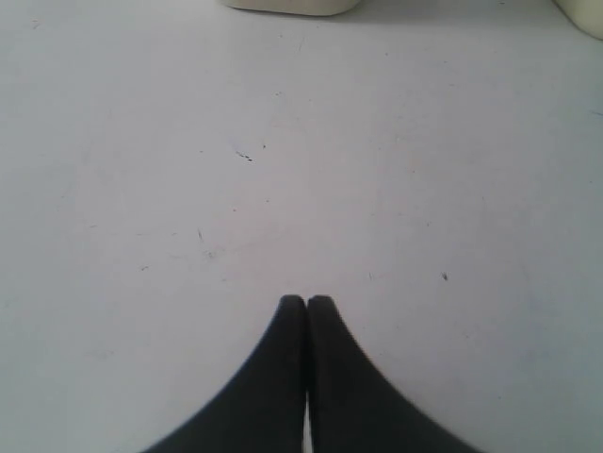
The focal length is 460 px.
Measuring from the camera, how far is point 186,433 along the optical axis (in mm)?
63

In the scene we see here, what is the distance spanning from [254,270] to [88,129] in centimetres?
17.2

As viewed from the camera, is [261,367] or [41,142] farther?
[41,142]

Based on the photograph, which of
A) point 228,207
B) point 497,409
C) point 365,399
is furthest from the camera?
point 228,207

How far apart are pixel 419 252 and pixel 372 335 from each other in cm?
6.0

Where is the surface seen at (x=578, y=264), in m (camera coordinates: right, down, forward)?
(0.156, 0.033, 0.262)

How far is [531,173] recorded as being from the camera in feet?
1.022

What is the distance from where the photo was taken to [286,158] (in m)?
0.316

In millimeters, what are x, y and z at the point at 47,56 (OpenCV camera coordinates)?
(-213, -126, 395)

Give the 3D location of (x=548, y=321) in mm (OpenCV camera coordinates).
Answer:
(127, 59, 238)

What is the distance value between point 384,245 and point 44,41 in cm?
35.0

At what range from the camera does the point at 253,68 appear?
0.390m

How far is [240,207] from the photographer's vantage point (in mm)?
285

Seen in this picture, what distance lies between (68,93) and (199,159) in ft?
0.433

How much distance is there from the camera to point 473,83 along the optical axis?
38.0cm

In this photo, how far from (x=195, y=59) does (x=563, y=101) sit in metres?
0.300

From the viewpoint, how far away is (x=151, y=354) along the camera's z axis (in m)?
0.222

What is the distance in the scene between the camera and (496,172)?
31.1cm

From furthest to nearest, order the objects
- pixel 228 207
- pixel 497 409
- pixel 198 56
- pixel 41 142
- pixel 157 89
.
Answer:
1. pixel 198 56
2. pixel 157 89
3. pixel 41 142
4. pixel 228 207
5. pixel 497 409

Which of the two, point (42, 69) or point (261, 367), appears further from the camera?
point (42, 69)

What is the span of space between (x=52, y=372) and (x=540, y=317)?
23.8 cm

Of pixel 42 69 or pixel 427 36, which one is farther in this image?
pixel 427 36

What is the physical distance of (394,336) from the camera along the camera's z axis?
0.230 m
